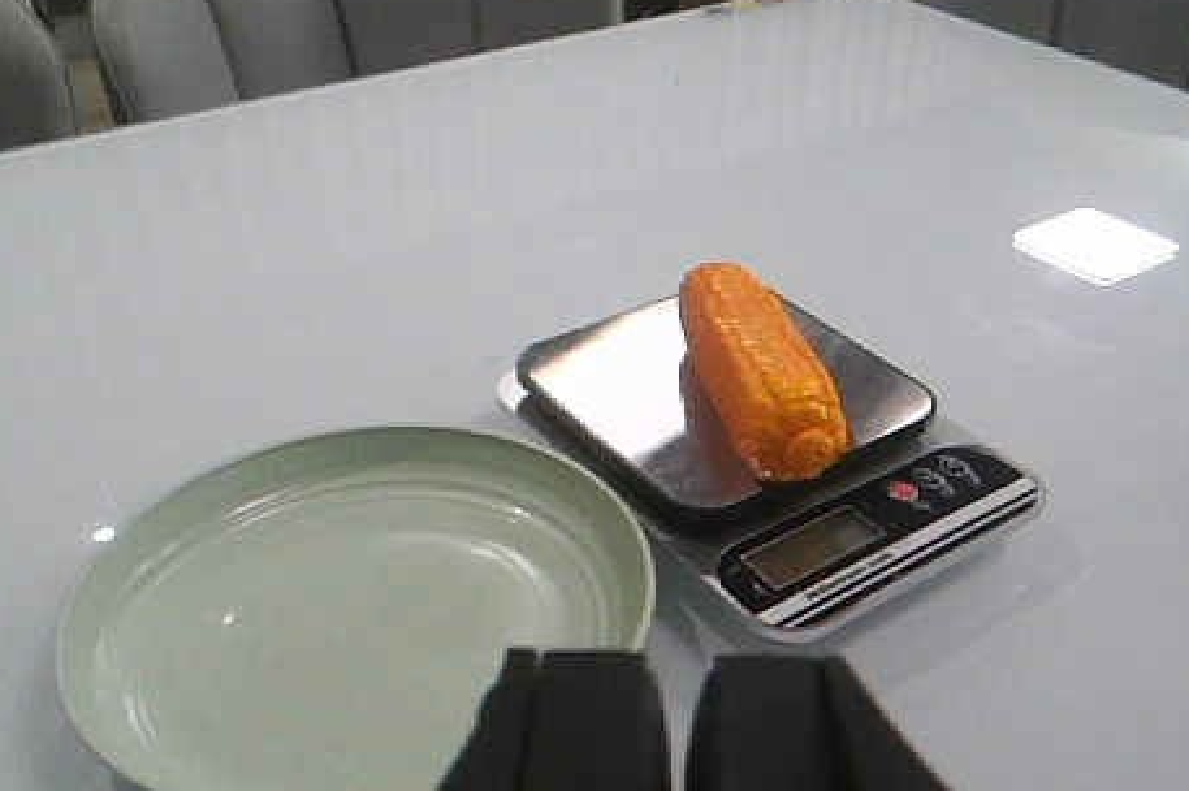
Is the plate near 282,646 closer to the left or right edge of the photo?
left
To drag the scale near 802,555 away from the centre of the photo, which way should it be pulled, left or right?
right
